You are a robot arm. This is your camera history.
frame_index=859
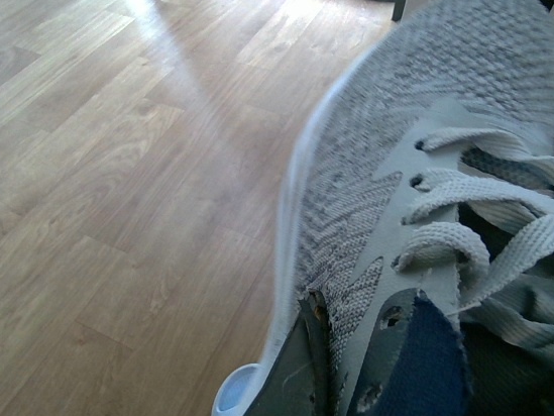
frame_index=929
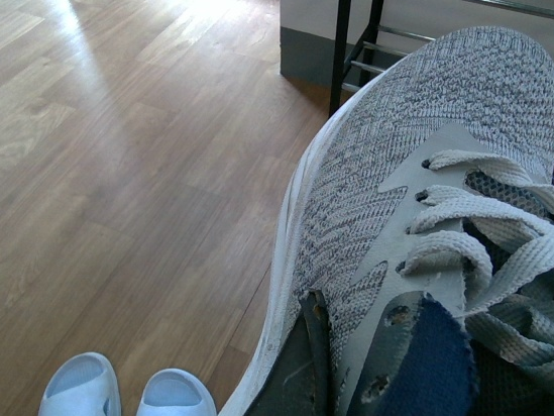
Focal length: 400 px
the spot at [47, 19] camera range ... 1109 millimeters.
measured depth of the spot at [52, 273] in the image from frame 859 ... 654 millimeters.
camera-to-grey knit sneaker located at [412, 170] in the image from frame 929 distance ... 105 millimeters.
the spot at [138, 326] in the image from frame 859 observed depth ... 599 millimeters.
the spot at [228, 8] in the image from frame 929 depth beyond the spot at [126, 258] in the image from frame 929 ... 483 millimeters.
